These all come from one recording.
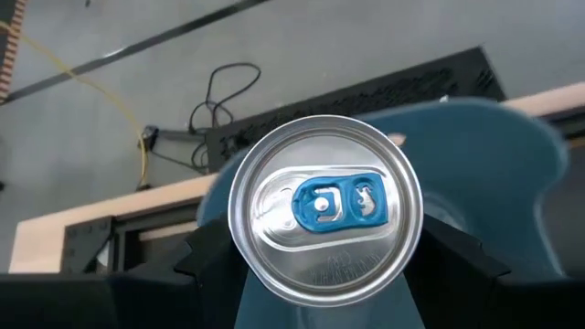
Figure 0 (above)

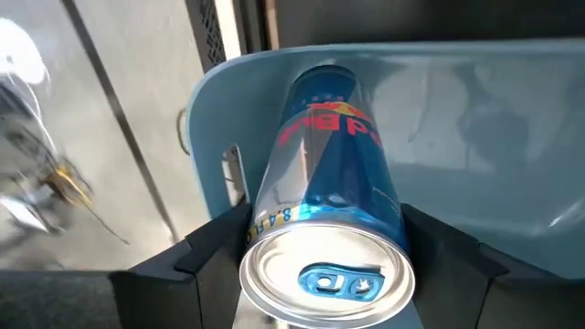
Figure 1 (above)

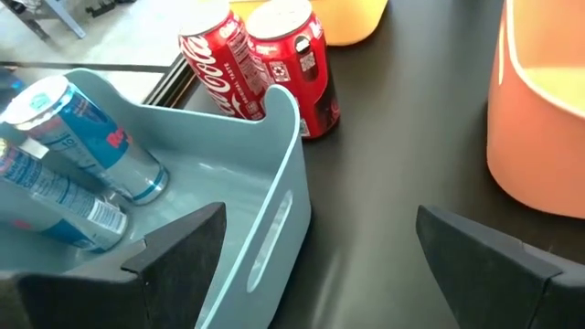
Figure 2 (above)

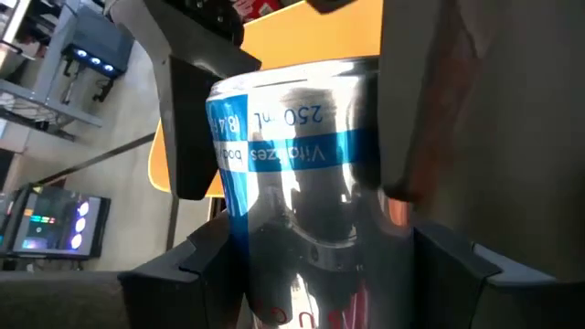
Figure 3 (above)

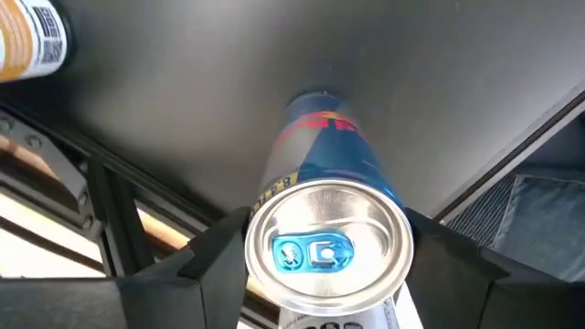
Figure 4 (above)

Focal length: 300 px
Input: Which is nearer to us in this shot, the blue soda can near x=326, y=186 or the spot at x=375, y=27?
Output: the blue soda can near x=326, y=186
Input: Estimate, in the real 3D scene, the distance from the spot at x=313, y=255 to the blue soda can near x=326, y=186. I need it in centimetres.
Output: 2.2 cm
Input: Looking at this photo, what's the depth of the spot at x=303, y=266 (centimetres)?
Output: 9.0 cm
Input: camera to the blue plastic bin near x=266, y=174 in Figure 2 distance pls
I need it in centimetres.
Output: 29.1 cm
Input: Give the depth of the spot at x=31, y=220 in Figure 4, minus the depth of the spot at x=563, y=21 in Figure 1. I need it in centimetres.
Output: 6.3 cm
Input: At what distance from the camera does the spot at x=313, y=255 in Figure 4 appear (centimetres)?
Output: 8.9 cm
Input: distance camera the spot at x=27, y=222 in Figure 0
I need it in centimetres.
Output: 35.6 cm
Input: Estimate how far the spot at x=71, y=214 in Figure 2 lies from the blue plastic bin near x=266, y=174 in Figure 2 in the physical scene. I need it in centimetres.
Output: 17.3 cm
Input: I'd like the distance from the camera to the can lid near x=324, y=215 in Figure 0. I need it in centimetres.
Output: 8.0 cm
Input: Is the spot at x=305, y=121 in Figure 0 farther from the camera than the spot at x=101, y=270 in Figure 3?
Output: nope
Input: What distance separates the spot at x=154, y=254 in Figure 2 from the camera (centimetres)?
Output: 6.6 cm
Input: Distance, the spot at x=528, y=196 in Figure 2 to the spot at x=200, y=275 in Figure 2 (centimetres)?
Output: 23.0 cm
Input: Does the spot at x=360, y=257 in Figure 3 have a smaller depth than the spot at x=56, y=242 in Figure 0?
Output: yep
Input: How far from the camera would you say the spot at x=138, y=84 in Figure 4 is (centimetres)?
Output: 20.6 cm
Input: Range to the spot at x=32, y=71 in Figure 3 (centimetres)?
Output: 280.7 cm
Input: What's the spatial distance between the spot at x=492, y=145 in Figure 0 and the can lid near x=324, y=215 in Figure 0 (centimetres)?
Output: 12.2 cm
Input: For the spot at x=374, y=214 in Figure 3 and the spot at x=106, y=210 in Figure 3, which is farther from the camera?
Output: the spot at x=106, y=210 in Figure 3
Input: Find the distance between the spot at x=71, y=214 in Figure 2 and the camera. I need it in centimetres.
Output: 25.5 cm
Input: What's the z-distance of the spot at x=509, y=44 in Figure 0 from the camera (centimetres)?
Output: 113.9 cm
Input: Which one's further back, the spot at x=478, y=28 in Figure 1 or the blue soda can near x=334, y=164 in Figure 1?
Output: the spot at x=478, y=28 in Figure 1
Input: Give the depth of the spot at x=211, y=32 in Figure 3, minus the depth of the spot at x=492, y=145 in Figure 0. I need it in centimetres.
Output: -2.9 cm
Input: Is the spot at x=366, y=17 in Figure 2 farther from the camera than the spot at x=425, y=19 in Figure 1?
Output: yep
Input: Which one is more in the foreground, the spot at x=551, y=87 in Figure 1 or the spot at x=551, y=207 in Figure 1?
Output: the spot at x=551, y=87 in Figure 1
